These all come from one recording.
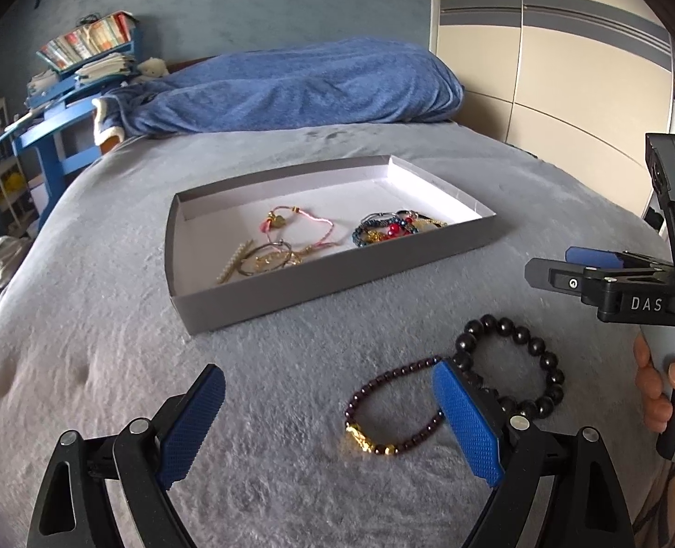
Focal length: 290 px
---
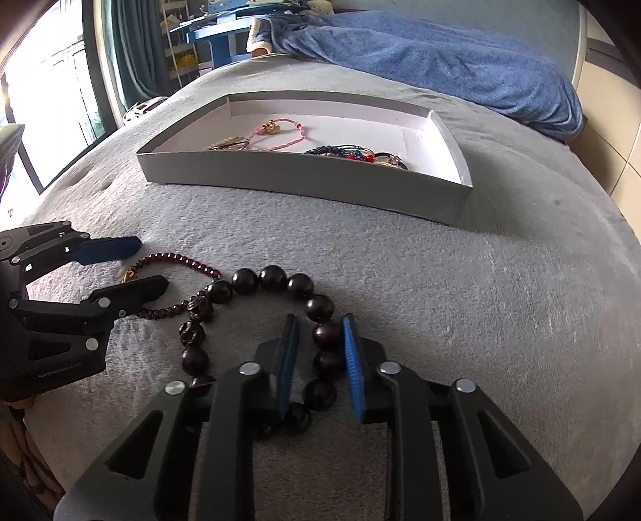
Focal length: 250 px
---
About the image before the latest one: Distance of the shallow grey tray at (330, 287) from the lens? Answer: 7.8 inches, roughly.
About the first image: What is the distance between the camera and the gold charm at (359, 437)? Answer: 4.7 inches.
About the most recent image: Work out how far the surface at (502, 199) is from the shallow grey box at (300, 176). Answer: I'd say 8.0 inches.
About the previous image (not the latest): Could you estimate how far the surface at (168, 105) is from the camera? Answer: Approximately 27.8 inches.
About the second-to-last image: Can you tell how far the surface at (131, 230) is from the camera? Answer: Roughly 11.2 inches from the viewpoint.
